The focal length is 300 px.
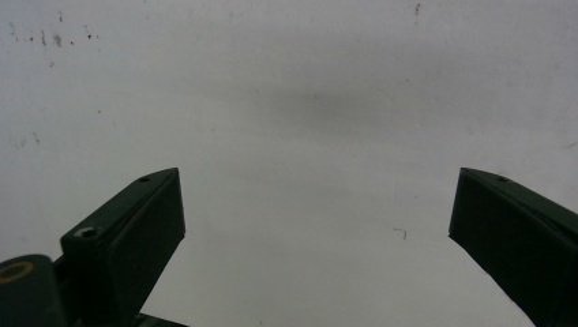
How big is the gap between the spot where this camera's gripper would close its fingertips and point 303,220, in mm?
55

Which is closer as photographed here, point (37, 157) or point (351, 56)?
point (351, 56)

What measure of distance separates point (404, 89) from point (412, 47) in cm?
1.8

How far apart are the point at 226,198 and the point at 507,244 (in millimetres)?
132

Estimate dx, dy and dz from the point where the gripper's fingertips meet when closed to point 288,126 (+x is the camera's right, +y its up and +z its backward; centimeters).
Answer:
(-0.9, 2.5, -3.7)

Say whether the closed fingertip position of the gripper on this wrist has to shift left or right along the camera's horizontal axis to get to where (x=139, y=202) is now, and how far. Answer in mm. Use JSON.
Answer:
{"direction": "left", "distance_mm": 46}

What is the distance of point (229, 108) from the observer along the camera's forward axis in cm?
15.5

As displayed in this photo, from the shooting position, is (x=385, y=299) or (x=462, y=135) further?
(x=385, y=299)

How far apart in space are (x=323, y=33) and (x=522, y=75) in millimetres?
84

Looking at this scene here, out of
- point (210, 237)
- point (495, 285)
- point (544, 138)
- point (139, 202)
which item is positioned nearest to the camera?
point (139, 202)

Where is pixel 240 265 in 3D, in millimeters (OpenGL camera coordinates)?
(-29, -62, -180)

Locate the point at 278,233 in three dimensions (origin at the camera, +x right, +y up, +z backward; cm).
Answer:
(-0.5, -4.0, -16.8)

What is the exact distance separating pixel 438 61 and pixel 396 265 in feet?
0.33

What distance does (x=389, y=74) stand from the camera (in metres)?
0.13

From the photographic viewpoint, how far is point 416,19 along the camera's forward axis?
123 mm

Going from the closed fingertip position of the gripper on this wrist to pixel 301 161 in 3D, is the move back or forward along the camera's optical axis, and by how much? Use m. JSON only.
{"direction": "forward", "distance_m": 0.040}

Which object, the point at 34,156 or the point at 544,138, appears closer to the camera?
the point at 544,138

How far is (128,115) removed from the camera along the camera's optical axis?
0.562ft

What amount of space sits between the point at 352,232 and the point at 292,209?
1.34 inches

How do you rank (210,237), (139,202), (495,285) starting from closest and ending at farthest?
(139,202) < (495,285) < (210,237)

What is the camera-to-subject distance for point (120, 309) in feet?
0.20

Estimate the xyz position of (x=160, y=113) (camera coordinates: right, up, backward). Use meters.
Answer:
(-0.072, 0.028, -0.166)

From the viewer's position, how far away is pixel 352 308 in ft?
0.55

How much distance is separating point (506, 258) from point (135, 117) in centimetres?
18.0

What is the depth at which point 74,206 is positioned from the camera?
20.2 cm

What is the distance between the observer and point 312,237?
16.3 cm

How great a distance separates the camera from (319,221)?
15.9 cm
